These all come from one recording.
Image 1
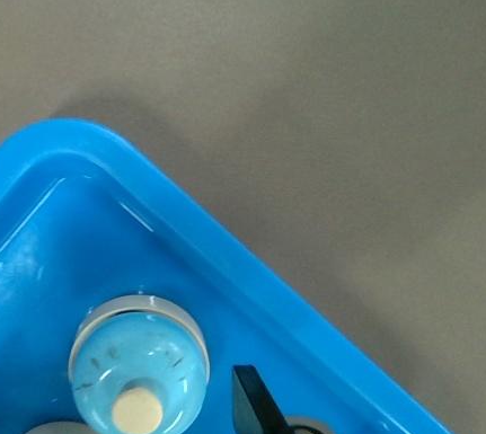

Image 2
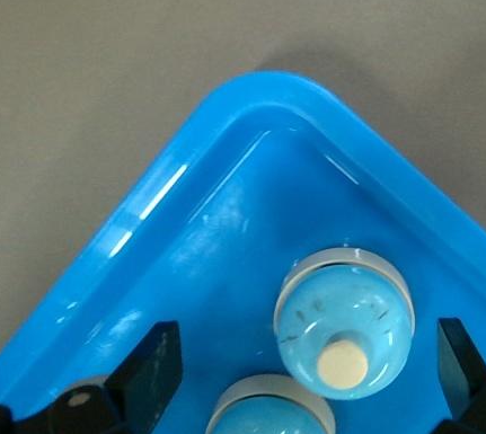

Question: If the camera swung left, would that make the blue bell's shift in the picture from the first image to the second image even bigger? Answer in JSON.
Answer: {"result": "yes"}

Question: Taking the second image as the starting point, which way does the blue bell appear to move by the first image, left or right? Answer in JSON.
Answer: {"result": "left"}

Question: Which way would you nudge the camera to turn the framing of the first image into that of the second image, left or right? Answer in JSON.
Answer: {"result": "left"}

